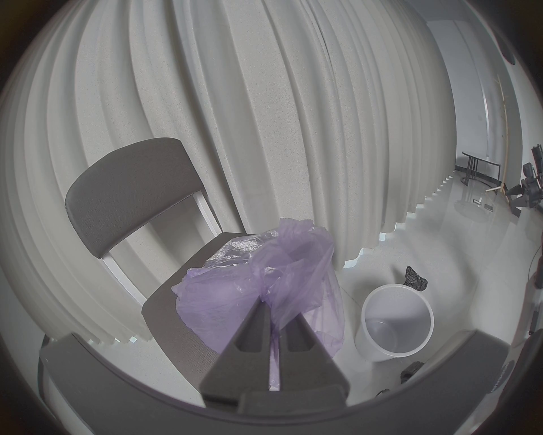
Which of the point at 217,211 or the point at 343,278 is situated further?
the point at 343,278

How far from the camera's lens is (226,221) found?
0.502 meters

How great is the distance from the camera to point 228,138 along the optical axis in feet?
1.207

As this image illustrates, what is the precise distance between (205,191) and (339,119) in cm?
51.8

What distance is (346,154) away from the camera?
49.7 cm

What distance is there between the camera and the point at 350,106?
0.421 metres

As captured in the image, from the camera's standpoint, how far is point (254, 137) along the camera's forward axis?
0.441 meters

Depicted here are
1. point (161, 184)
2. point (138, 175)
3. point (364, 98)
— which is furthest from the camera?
point (364, 98)

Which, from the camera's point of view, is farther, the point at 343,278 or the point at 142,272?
the point at 343,278

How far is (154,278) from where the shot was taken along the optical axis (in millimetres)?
481

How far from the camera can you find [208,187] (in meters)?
0.435

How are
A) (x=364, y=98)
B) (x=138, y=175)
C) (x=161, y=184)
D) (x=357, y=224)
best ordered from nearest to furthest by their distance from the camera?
(x=138, y=175), (x=161, y=184), (x=364, y=98), (x=357, y=224)

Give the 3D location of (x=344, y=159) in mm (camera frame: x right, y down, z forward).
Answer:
(262, -211, 473)

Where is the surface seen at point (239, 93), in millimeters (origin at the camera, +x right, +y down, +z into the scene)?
(-96, -385, 364)

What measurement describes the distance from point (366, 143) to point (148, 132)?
2.783 feet

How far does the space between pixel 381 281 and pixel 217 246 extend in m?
0.786

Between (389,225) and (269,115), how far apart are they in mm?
946

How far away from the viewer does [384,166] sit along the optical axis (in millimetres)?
650

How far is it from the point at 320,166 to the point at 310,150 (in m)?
0.078

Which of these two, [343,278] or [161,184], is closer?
[161,184]

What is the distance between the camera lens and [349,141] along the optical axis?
474 millimetres

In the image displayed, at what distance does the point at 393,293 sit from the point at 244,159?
64.8 cm

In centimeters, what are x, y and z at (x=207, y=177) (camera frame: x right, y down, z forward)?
(-19.5, -12.2, 41.9)
